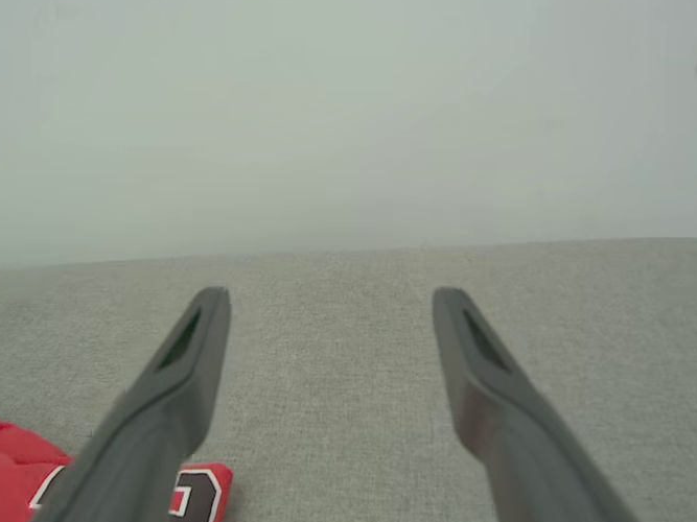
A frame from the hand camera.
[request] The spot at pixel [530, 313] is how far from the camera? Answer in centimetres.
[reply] 38.1 cm.
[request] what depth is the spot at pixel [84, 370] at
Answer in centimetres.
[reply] 36.7 cm.
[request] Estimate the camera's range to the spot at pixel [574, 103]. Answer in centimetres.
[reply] 58.7 cm.
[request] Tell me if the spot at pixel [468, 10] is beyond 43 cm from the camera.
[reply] Yes.
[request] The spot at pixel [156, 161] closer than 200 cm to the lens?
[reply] Yes.
